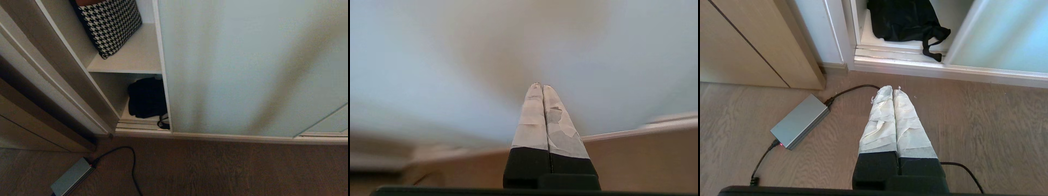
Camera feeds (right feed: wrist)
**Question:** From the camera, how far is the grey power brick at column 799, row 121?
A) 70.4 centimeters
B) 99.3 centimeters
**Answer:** A)

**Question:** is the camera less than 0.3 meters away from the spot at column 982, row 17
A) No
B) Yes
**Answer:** A)

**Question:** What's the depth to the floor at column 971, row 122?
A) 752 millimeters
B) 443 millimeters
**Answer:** A)

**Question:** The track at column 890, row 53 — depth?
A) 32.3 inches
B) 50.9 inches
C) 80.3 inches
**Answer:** A)

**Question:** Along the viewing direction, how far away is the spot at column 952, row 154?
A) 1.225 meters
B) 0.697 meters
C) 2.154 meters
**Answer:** B)

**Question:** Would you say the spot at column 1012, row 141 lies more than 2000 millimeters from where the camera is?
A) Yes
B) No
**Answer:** B)

